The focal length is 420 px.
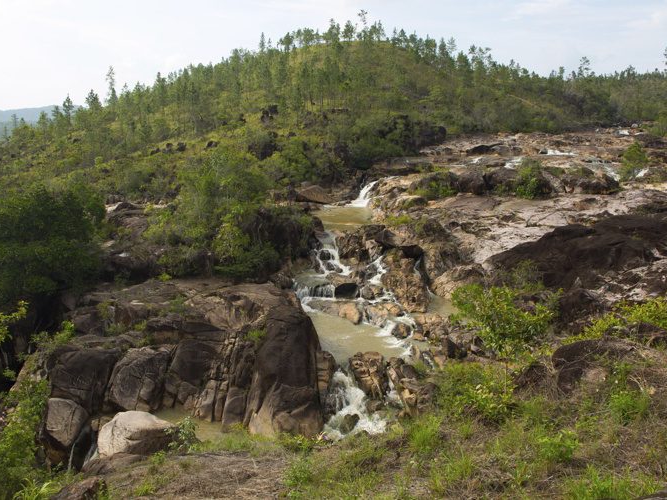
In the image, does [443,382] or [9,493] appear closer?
[9,493]

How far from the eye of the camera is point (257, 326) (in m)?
20.8

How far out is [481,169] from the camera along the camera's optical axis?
158 feet

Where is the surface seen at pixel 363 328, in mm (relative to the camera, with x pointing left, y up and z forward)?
(-1775, -4653, 25016)

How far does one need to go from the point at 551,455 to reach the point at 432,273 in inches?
940

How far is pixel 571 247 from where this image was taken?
25.3 meters

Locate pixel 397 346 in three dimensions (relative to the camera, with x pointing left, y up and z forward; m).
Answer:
(-3.46, -5.23, 22.87)

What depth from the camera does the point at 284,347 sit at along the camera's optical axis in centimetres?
1909

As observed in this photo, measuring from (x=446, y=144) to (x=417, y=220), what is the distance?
1821 inches

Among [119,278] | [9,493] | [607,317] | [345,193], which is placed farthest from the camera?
[345,193]

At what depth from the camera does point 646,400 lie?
7.57 metres

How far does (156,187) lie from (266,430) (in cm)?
4712

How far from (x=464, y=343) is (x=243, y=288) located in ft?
41.3

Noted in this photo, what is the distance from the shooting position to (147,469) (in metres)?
10.1

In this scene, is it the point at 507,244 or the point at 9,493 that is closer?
the point at 9,493

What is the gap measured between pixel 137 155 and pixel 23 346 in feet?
197

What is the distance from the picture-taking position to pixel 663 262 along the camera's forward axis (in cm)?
2087

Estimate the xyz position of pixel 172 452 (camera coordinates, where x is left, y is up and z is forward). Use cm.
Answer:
(470, -591, 1227)

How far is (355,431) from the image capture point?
17.1 metres

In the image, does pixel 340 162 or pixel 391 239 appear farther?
pixel 340 162

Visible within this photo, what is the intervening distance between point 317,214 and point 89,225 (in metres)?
24.8

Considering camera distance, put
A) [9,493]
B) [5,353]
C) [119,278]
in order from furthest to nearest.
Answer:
[119,278]
[5,353]
[9,493]

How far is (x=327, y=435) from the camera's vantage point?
16.9m
